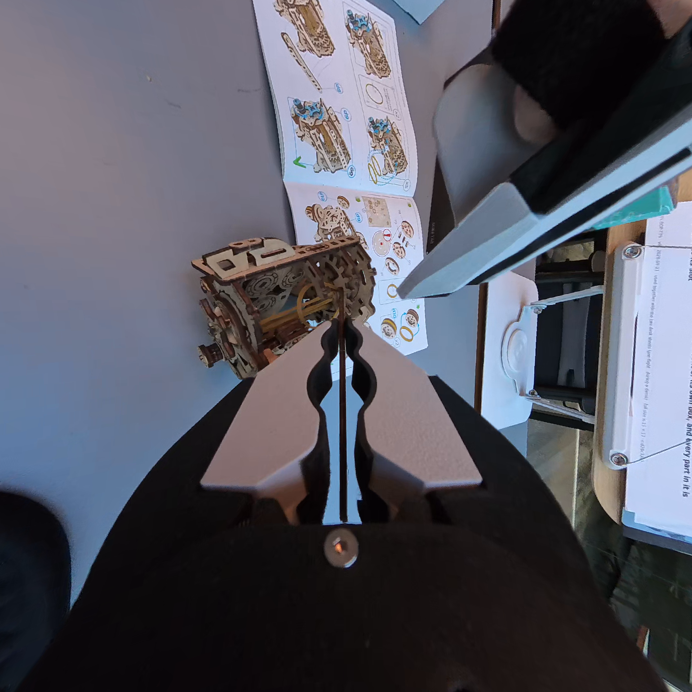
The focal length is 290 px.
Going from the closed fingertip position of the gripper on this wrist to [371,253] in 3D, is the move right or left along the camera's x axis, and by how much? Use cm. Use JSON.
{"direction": "right", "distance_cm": 2.4}

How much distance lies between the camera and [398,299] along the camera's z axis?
280mm

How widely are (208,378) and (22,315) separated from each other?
0.279ft

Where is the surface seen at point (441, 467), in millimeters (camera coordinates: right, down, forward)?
(22, 28, 67)

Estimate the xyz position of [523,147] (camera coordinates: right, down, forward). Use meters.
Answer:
(0.052, -0.058, 0.085)

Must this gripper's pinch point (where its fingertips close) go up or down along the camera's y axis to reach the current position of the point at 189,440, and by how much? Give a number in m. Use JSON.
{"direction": "down", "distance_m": 0.037}

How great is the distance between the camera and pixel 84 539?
0.481ft

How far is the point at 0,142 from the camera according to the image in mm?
125

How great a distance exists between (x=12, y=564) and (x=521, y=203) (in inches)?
9.06

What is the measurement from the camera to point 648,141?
0.06m

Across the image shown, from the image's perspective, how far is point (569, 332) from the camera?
1131 millimetres

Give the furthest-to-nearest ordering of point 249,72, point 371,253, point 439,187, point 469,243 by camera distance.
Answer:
1. point 439,187
2. point 371,253
3. point 249,72
4. point 469,243

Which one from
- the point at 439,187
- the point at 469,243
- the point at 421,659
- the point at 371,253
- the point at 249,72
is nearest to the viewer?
the point at 421,659

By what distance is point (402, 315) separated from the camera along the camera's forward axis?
0.28m

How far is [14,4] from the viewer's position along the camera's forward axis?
126mm

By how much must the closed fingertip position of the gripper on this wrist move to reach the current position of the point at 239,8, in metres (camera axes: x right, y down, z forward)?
(-0.065, -0.199, 0.029)

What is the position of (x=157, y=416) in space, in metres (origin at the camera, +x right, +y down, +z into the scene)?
(-0.106, 0.040, 0.164)

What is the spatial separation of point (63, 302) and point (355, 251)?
14.6 centimetres

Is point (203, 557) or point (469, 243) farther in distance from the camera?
point (469, 243)

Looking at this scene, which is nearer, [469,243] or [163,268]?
[469,243]

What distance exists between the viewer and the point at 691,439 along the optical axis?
0.825 ft

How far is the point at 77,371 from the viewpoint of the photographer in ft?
0.47

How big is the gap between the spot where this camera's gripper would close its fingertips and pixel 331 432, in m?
0.12

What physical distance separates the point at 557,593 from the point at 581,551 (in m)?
0.01

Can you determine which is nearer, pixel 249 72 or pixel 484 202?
pixel 484 202

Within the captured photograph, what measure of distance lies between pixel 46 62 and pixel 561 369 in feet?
4.74

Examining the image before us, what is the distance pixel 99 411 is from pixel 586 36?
0.22 m
